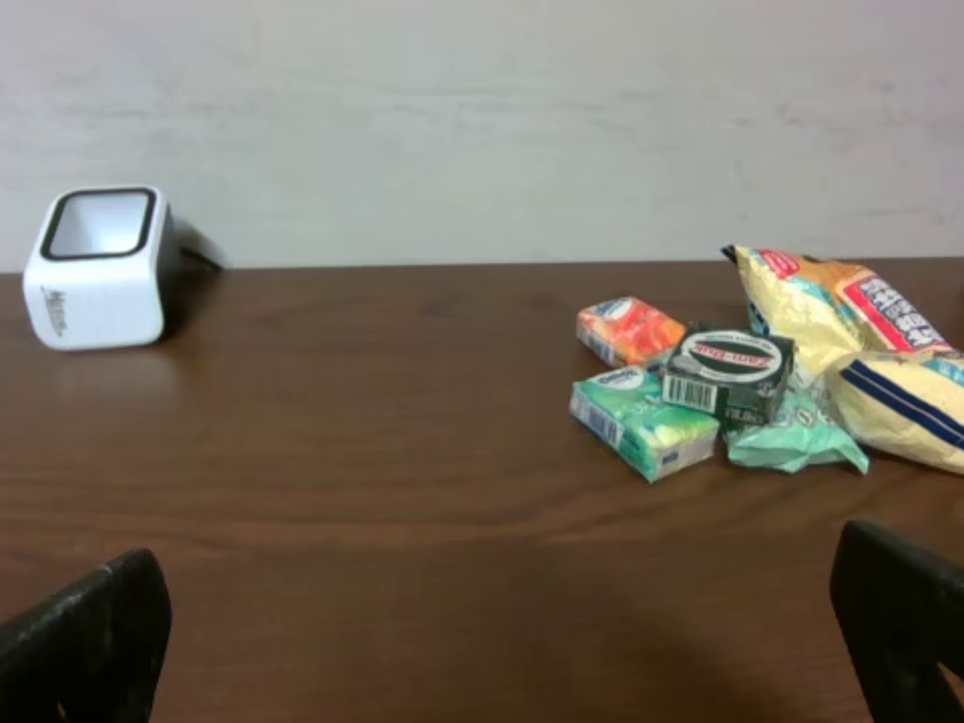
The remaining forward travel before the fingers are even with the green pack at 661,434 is 24 cm.
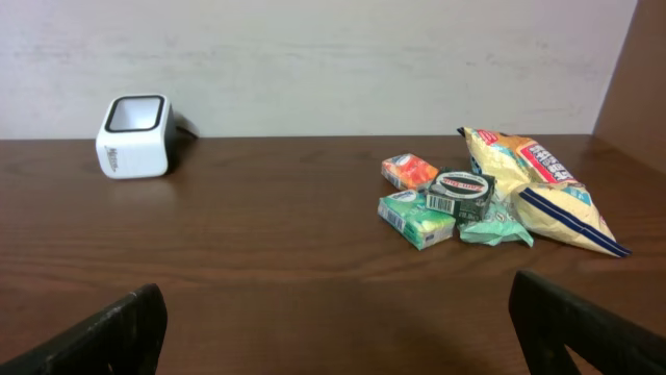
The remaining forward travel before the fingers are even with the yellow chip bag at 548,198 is 23 cm.
